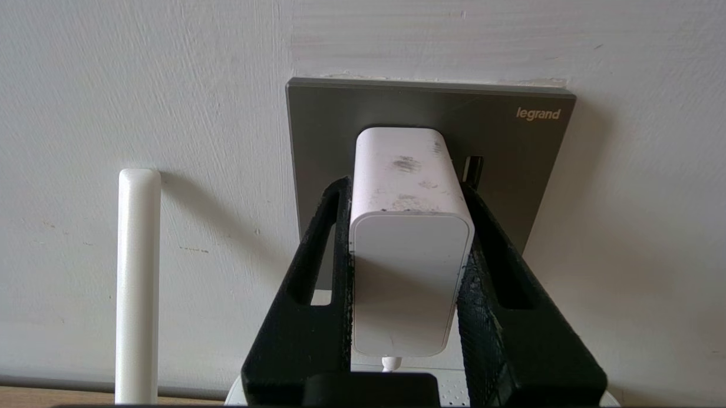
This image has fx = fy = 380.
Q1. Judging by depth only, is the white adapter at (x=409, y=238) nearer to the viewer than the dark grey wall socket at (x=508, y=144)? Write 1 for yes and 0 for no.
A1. 1

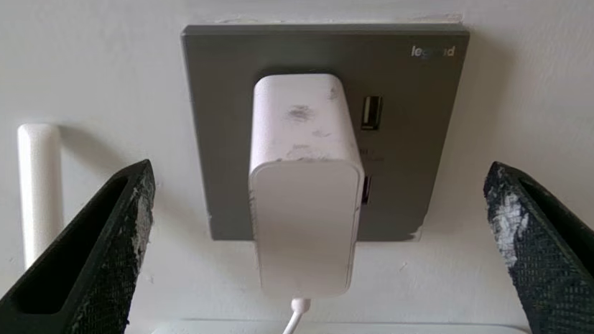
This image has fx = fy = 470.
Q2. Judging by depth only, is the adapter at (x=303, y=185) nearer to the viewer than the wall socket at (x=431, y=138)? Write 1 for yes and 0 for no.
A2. 1

